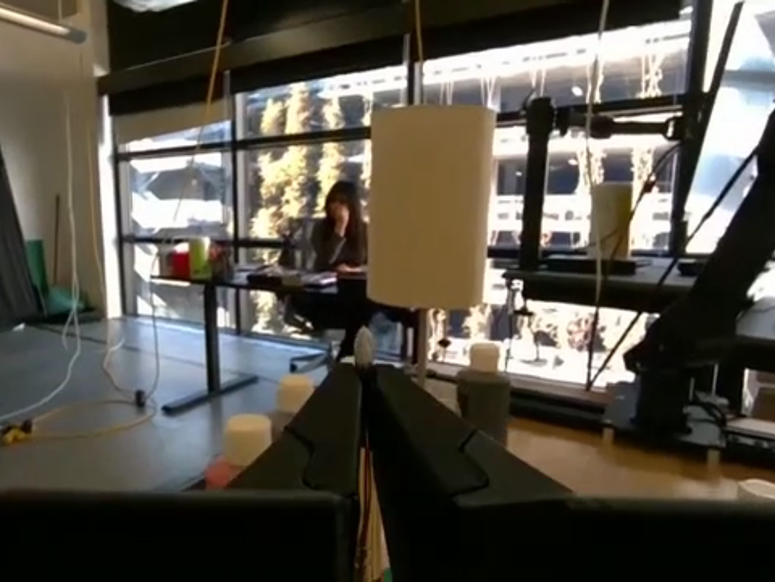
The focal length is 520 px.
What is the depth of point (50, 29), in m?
3.39
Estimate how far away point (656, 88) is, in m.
2.80
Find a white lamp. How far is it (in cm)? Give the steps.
Location: (430, 138)
Endpoints: (368, 242), (486, 247)
Apparent span = √((486 − 368)² + (247 − 242)²) = 118 px
Physical span ≈ 14.8 cm
Depth = focal length × physical span ÷ apparent span = 520 × 14.8 ÷ 118 = 65.2 cm
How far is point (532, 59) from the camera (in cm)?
307.3
